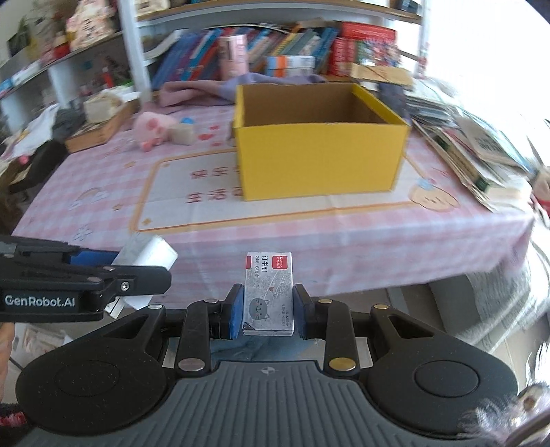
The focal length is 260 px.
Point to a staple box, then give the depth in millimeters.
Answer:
(269, 292), 140 millimeters

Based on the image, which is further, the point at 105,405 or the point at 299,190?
the point at 299,190

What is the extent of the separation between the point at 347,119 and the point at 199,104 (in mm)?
441

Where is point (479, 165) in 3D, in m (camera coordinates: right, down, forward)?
(0.424, -0.127, 0.367)

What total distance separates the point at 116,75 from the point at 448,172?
1.147m

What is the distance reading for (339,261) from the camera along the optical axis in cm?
37.6

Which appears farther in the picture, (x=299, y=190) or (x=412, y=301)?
(x=412, y=301)

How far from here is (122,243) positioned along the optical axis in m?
0.333

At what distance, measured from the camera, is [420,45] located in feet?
1.907

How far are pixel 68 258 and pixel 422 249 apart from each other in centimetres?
46.4

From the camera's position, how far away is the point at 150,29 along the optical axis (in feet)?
2.237

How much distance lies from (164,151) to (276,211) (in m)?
0.311

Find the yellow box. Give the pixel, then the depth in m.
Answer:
[319, 161], 0.335 m

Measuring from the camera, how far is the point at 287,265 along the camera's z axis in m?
0.151

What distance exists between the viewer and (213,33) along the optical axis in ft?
2.118

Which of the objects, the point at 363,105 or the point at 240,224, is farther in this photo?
the point at 363,105

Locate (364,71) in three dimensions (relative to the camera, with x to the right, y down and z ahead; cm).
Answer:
(28.7, -46.3, 61.3)

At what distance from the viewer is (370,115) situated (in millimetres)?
405

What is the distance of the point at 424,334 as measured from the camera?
6.5 cm
